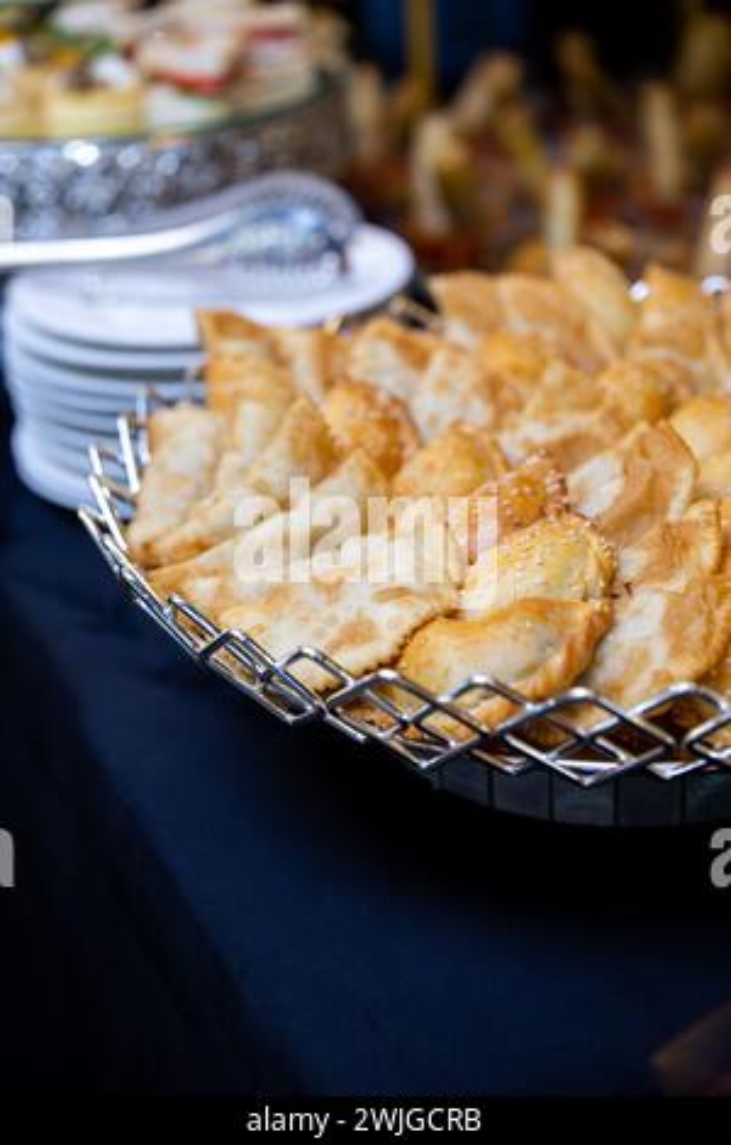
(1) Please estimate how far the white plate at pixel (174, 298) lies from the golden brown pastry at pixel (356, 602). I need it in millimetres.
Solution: 415 mm.
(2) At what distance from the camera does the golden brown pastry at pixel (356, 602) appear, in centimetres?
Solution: 73.5 cm.
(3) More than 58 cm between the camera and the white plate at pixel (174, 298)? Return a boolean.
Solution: True
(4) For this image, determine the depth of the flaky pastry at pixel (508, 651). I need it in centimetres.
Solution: 69.7 cm.
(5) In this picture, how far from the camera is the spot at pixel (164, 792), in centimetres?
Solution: 82.4 cm.
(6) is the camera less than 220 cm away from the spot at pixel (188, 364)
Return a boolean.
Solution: True
